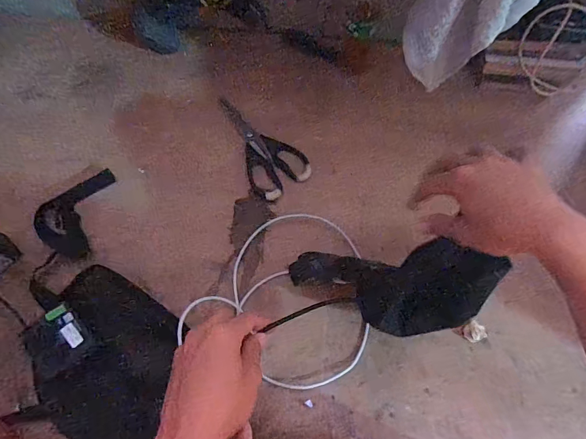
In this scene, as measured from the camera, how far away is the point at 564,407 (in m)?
0.51

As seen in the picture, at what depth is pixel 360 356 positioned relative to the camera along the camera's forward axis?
531mm

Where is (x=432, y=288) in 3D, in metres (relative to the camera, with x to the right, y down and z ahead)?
(0.180, 0.089, 0.492)

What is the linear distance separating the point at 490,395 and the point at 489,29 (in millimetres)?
466

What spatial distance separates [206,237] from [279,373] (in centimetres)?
23.1

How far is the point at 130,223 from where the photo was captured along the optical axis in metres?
0.61

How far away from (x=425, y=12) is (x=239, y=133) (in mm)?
333

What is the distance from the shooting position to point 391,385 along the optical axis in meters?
0.52

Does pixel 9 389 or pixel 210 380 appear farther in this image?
pixel 9 389

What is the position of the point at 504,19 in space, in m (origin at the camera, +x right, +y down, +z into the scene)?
(0.225, -0.213, 0.407)

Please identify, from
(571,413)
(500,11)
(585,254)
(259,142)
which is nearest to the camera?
(585,254)

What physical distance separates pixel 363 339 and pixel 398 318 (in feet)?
0.23

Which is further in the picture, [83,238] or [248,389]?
[83,238]

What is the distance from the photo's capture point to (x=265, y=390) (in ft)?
1.67

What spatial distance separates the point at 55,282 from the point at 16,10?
58.9 cm

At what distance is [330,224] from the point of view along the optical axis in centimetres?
58.8

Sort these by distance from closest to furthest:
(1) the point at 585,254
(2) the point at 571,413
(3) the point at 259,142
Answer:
(1) the point at 585,254
(2) the point at 571,413
(3) the point at 259,142

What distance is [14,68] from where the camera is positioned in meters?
0.72

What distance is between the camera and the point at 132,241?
1.968ft

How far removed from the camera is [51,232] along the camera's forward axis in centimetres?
57.0

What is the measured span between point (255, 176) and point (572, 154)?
567mm

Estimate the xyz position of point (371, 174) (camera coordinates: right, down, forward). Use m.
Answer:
(0.127, -0.073, 0.621)

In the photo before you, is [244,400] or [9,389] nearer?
[244,400]
